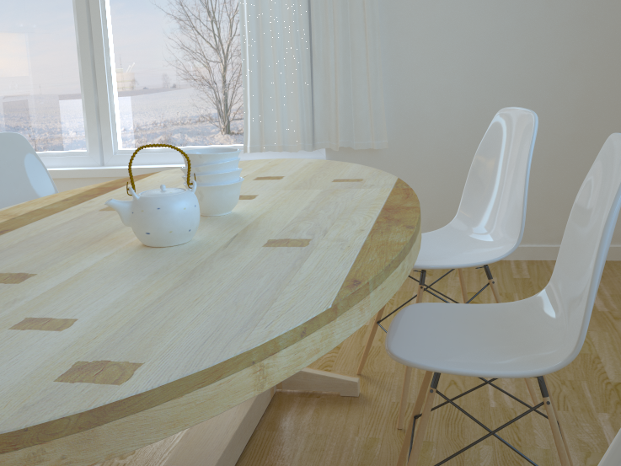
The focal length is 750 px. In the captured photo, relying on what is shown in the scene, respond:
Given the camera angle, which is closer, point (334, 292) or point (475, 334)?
point (334, 292)

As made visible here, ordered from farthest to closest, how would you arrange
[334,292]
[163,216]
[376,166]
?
[376,166], [163,216], [334,292]

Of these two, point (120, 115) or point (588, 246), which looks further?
point (120, 115)

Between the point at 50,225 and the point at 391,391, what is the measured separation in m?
1.26

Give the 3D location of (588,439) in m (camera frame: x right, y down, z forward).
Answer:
(0.77, 0.57, 2.18)

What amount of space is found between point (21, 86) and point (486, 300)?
9.75 ft

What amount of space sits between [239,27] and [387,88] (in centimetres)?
86

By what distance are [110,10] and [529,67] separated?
7.68 ft

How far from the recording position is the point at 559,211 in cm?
386

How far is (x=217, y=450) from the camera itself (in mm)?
2008

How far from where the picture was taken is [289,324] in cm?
106

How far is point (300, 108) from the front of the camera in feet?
12.6

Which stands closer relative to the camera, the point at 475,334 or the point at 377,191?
the point at 475,334

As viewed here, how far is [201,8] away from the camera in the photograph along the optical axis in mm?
4059

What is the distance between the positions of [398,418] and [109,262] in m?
1.17

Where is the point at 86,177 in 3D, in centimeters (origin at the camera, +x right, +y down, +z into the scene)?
(-131, -32, 429)

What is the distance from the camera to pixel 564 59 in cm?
368

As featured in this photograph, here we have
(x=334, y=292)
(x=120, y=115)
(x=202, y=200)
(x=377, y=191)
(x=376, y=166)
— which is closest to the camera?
(x=334, y=292)

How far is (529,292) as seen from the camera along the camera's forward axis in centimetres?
343

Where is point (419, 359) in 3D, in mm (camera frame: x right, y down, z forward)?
(220, 255, 1566)

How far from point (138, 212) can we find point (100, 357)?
0.58m

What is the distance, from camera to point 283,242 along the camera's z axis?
1525 mm

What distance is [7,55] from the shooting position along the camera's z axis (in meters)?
4.36
